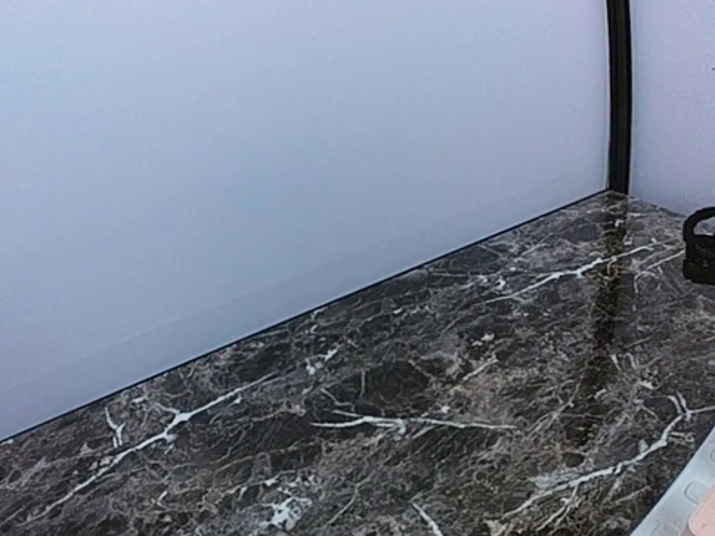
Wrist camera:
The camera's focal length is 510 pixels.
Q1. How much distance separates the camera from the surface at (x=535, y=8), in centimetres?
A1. 63.8

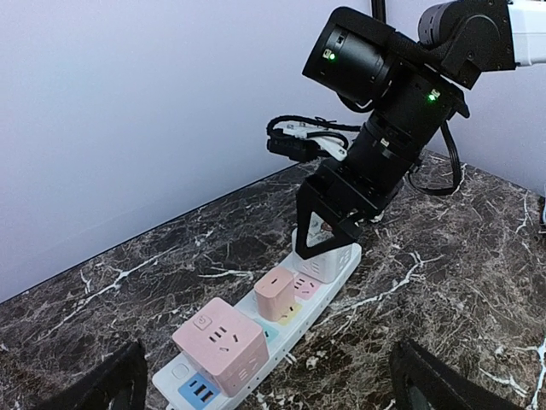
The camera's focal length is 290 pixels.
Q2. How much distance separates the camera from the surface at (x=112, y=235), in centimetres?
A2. 50.5

